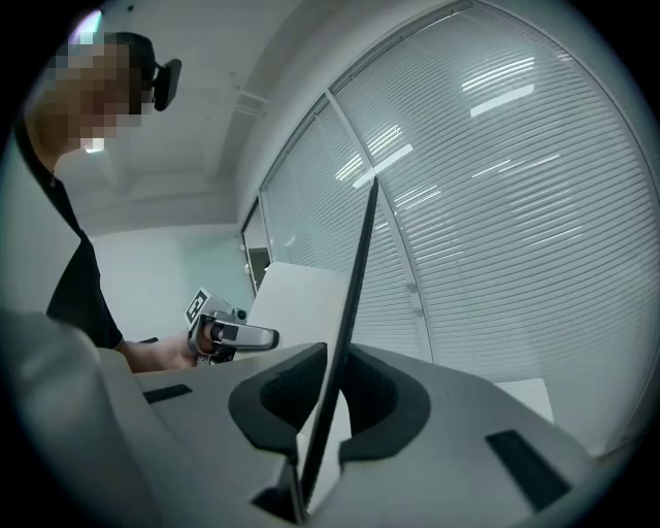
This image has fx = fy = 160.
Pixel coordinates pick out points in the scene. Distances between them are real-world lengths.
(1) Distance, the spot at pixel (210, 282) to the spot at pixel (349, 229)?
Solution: 2.25 meters
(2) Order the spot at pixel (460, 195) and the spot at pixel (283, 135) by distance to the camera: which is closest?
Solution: the spot at pixel (460, 195)
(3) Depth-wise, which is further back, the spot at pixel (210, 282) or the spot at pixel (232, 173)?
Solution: the spot at pixel (232, 173)
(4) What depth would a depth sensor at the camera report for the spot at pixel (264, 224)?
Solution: 1.50 meters
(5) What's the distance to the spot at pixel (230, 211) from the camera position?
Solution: 2.26 meters
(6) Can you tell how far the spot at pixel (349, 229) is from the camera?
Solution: 0.77 meters
